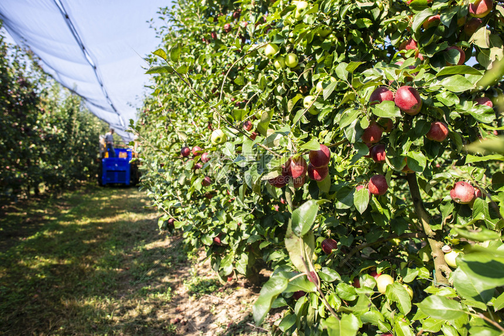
Tell me if the tree branch near <428, 231> is nearer to the camera than 40 cm. True or false?

false

The tree branch near <428, 231> from the thin branch near <380, 242>, distance?

The distance is about 15.3 cm.

Which object lies further away from the lens, the red apple near <408, 100> or the thin branch near <380, 242>?

The thin branch is further away.

